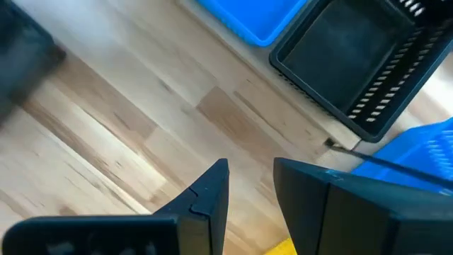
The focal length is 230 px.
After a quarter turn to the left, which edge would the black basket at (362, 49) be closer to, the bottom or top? top
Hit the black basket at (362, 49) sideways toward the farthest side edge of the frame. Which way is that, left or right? left
